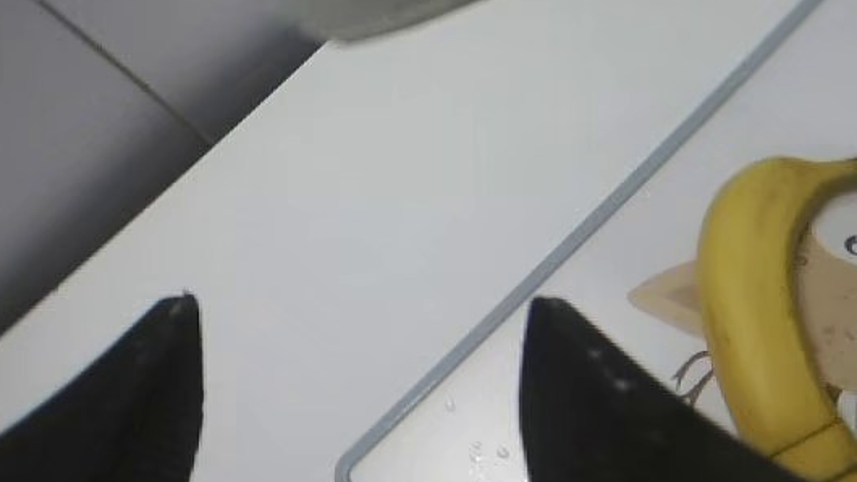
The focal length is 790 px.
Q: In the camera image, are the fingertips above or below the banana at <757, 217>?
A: below
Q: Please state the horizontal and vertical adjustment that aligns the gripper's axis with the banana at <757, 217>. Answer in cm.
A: right: 16.7 cm / down: 7.2 cm
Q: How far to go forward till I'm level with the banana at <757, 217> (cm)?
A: about 19.9 cm
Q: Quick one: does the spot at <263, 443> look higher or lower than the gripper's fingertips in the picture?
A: lower
